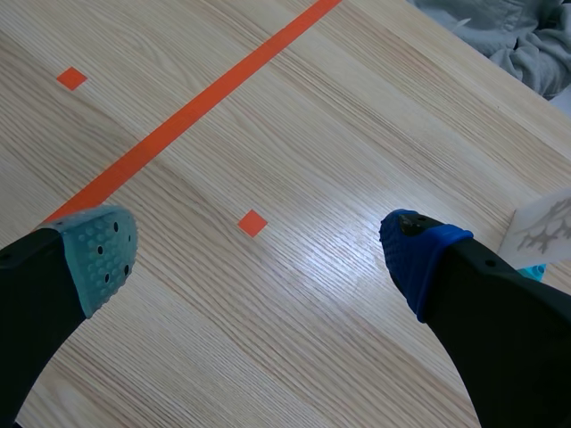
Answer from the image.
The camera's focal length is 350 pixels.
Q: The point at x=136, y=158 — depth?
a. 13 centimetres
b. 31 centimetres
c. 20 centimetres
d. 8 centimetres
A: b. 31 centimetres
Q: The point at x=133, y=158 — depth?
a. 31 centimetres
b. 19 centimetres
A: a. 31 centimetres
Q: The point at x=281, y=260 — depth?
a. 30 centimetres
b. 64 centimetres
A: a. 30 centimetres
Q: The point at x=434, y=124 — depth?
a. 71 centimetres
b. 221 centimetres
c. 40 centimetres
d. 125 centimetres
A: c. 40 centimetres
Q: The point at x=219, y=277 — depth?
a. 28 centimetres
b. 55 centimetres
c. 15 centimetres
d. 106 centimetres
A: a. 28 centimetres
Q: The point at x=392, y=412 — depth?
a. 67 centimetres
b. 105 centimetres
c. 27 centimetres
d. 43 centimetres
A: c. 27 centimetres
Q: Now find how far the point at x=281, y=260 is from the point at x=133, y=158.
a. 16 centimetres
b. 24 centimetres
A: a. 16 centimetres
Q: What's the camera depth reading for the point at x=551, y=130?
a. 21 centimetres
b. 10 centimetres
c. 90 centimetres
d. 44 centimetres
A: d. 44 centimetres
